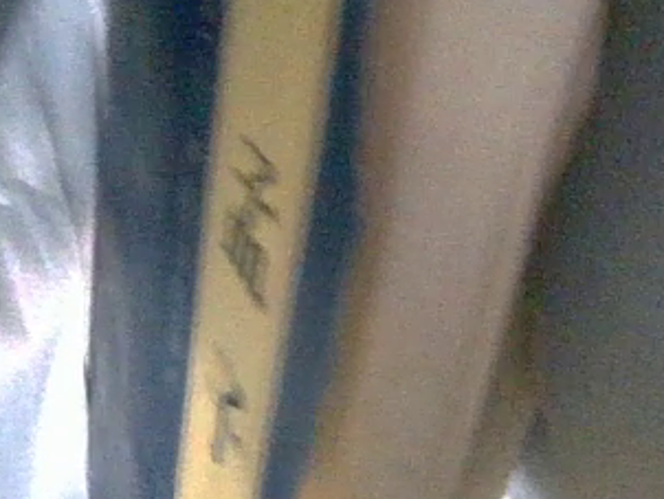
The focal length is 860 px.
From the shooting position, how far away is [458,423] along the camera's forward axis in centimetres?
9.0

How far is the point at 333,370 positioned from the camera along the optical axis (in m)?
0.086

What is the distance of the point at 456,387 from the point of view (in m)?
0.089

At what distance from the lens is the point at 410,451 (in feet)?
0.294

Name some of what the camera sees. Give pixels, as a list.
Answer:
- yellow label [260,234]
- dark blue book [141,124]
